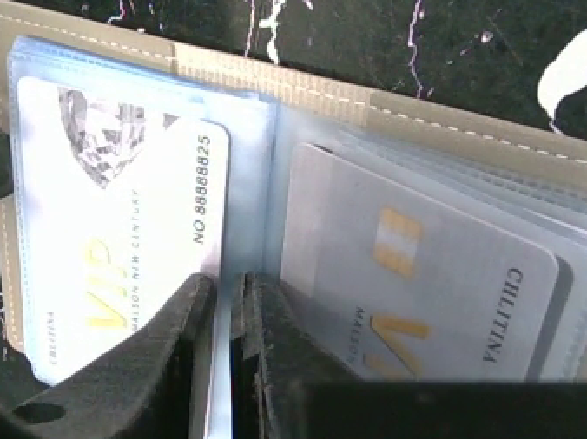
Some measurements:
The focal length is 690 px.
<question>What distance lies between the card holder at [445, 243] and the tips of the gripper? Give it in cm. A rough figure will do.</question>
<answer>roughly 5 centimetres</answer>
